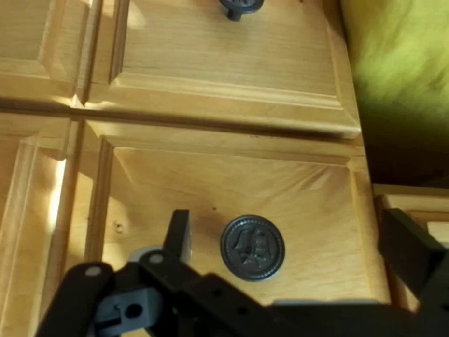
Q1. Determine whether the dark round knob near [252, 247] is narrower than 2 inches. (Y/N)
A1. Y

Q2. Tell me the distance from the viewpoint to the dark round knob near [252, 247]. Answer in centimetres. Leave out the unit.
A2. 16.3

